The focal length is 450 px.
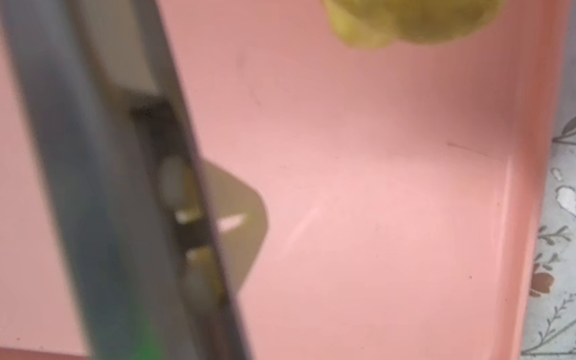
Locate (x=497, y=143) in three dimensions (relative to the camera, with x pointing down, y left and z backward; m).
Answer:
(-0.010, -0.062, -0.123)

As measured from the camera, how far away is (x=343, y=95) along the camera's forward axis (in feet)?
0.444

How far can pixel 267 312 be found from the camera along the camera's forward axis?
0.182 m

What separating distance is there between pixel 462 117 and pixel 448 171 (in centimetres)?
1.7

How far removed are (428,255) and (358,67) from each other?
2.49 inches

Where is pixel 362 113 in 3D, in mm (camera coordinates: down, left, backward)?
(-19, -23, -135)

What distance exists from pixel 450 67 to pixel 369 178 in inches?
1.67

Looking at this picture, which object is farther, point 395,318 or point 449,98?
point 395,318

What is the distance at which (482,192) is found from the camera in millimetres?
131

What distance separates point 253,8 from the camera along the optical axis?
5.33 inches

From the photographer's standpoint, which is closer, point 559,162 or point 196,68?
point 559,162

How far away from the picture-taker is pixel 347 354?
17.8 centimetres

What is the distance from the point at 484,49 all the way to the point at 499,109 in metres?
0.017

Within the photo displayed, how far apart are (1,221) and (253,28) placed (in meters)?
0.127

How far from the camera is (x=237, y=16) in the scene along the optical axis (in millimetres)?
138

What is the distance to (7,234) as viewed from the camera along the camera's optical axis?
208mm

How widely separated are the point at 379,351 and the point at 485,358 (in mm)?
41

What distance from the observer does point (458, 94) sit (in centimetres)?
12.2

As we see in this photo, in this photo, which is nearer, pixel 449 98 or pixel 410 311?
pixel 449 98

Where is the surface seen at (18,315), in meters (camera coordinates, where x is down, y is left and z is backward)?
(0.052, 0.104, -0.228)

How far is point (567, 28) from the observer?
10.6 cm
